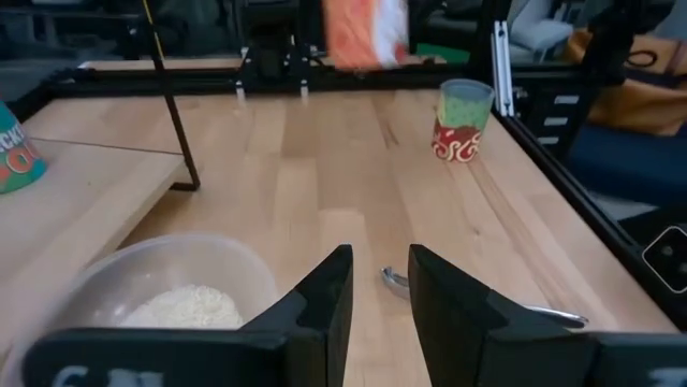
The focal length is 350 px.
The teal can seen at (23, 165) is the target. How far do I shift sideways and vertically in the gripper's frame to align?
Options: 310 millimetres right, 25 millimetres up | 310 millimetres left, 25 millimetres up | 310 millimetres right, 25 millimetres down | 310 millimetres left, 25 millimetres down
310 millimetres left, 25 millimetres down

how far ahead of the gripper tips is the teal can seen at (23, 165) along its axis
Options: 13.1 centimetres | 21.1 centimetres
21.1 centimetres

